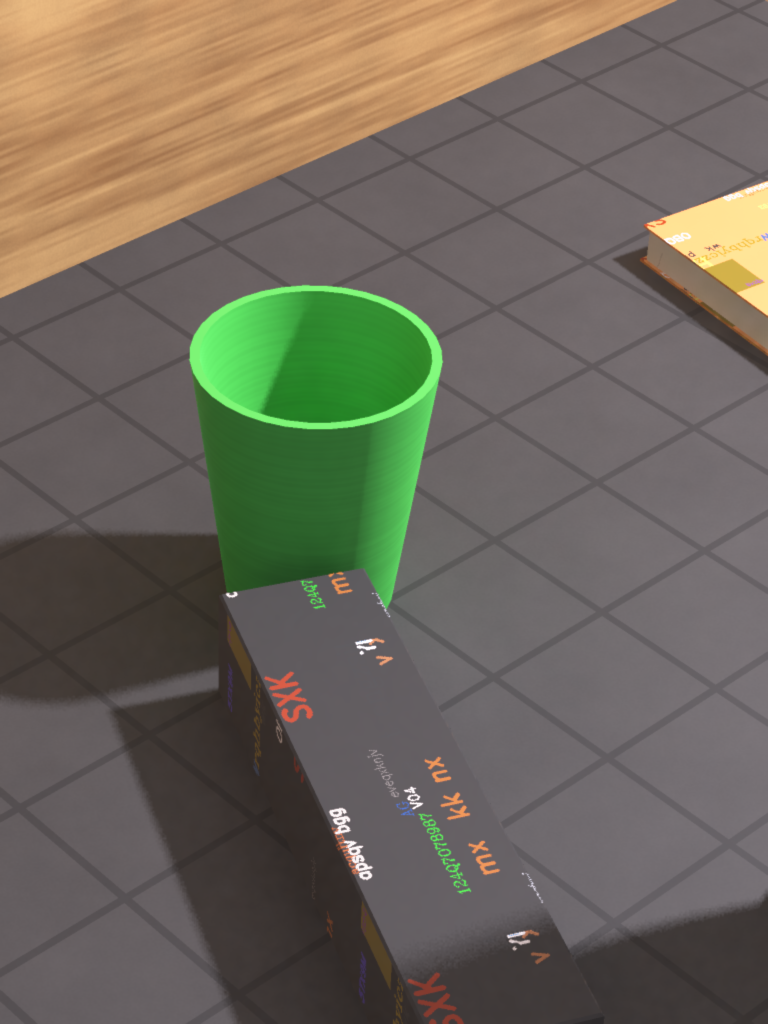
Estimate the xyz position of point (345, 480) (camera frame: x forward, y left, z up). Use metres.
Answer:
(0.868, 0.011, 0.009)

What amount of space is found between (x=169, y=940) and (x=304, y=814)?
51 millimetres

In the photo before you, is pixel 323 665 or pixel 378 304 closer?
pixel 323 665

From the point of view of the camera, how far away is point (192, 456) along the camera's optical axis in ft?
3.243

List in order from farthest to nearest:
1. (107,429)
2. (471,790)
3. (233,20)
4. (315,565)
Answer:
(233,20) > (107,429) > (315,565) > (471,790)

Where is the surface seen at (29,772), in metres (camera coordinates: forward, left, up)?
(0.862, 0.104, -0.077)

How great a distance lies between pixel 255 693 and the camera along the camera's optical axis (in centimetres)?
84.7

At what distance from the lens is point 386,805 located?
800mm

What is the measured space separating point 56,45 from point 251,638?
270 millimetres

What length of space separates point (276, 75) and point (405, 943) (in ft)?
1.466

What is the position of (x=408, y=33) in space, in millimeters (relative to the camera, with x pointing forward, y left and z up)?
(1149, -10, 188)

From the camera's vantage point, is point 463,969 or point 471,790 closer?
point 463,969

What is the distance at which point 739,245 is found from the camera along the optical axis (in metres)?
1.078

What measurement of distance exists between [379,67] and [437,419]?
19.8cm

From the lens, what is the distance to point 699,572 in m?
0.949

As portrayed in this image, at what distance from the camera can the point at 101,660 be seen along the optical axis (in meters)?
0.903

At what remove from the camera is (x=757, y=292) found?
1053 mm

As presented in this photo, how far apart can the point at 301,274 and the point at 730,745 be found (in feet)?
0.940

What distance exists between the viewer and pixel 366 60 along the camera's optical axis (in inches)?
44.85

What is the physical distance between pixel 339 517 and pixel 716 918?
16.4 centimetres

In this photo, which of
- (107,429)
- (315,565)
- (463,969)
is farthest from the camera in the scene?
(107,429)

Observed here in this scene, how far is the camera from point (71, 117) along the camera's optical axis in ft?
3.419
